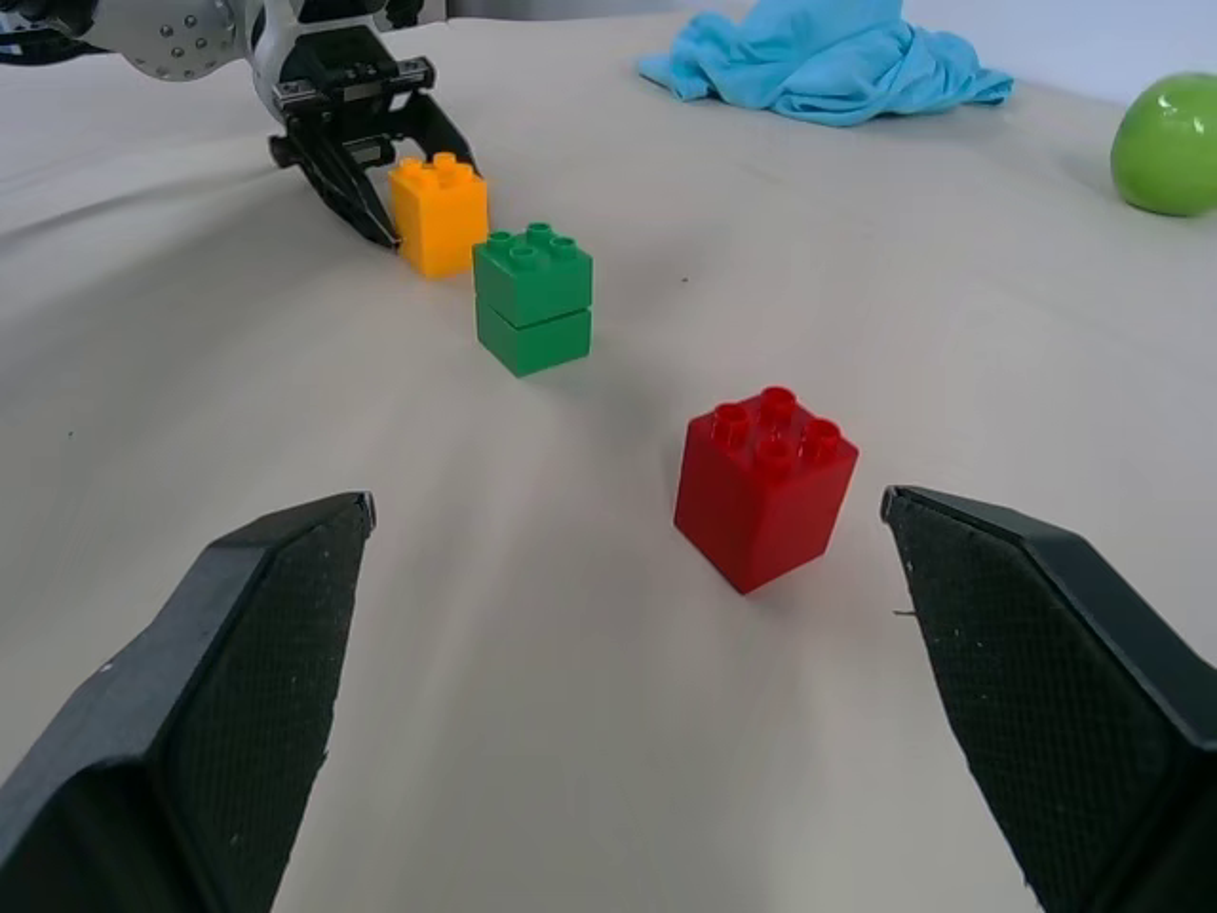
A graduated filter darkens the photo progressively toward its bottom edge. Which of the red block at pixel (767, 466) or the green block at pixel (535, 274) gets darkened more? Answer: the red block
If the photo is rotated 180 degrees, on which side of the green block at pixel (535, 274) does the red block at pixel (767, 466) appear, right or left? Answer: left
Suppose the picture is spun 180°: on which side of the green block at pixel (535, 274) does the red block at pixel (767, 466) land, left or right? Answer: left
